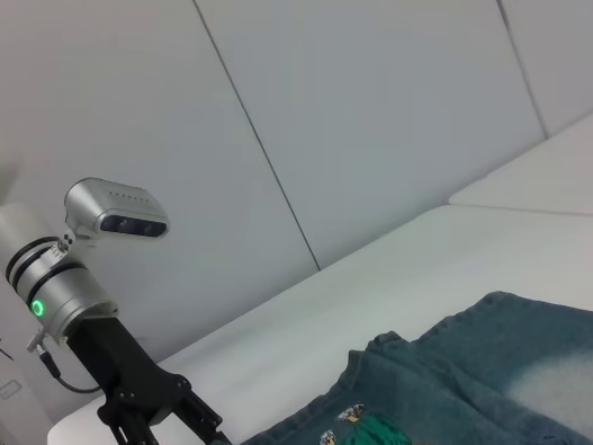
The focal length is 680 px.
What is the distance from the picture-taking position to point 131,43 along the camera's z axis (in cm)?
79.9

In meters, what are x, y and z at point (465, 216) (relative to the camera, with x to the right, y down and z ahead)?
(0.209, -0.007, 0.855)

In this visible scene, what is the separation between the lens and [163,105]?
32.37 inches

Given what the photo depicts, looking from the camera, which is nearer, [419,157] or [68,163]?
[68,163]

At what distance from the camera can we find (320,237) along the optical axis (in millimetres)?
916

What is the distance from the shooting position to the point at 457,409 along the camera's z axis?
1.440 ft

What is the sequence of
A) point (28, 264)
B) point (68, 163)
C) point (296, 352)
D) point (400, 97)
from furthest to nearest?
1. point (400, 97)
2. point (68, 163)
3. point (296, 352)
4. point (28, 264)

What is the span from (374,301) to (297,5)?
15.10 inches

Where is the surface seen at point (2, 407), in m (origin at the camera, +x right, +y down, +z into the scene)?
(-0.636, 0.400, 1.466)

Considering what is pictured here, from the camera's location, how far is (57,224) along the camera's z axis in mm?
803

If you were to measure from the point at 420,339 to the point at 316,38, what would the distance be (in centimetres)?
43.7

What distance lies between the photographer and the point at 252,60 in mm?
848

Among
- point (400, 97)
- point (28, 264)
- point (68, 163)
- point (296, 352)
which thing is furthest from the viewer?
point (400, 97)

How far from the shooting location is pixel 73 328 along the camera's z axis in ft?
1.814

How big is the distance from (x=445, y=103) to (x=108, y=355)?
59.8 cm

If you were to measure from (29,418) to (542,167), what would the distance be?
1.187 m

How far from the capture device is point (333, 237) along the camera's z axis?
922mm

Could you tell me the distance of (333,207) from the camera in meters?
0.915

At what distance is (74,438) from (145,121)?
0.372 meters

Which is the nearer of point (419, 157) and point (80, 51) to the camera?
point (80, 51)

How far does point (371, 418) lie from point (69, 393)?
455mm

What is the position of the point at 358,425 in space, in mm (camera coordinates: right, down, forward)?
(47, 156, 523)

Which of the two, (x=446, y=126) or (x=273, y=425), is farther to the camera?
(x=446, y=126)
